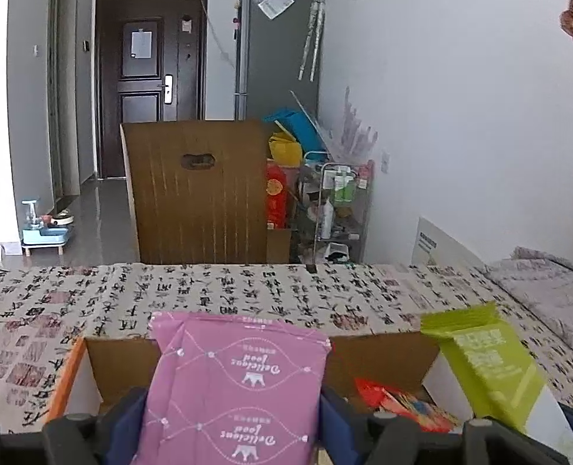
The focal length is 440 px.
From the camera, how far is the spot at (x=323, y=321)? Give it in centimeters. 51.7 centimeters
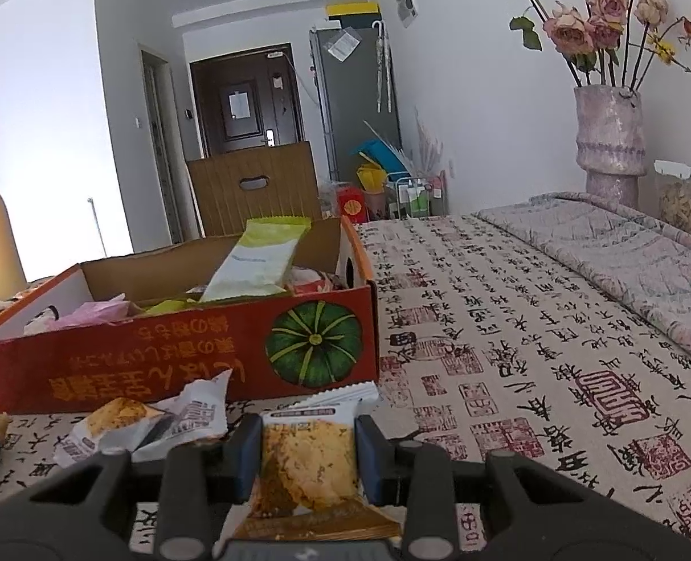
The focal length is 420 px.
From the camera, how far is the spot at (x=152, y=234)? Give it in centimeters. 312.4 centimeters
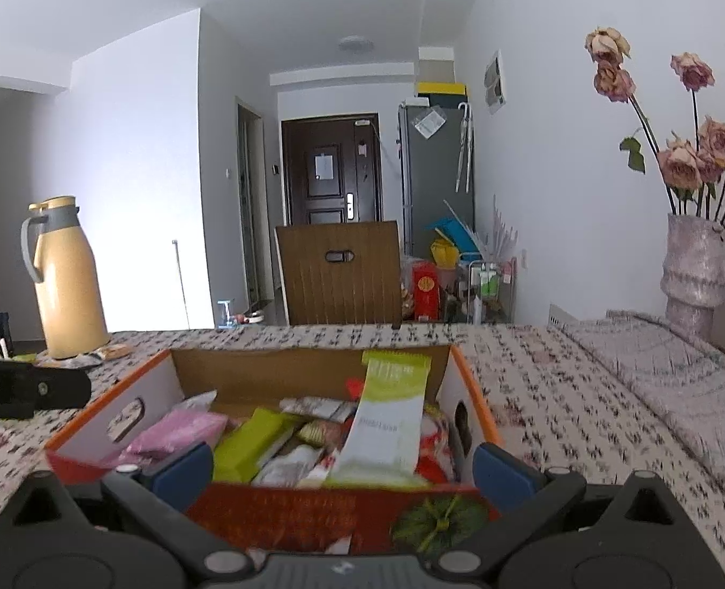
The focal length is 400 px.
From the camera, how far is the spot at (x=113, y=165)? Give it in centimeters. 259.8 centimeters
